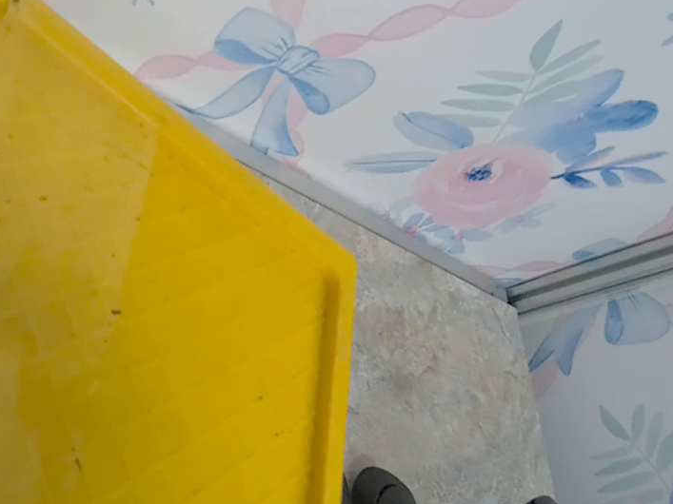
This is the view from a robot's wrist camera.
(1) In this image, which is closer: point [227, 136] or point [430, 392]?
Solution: point [227, 136]
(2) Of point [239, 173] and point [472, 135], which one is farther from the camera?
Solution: point [472, 135]
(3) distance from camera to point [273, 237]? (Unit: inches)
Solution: 7.5
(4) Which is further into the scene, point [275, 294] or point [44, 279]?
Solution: point [275, 294]
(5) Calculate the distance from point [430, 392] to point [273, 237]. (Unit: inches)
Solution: 20.5
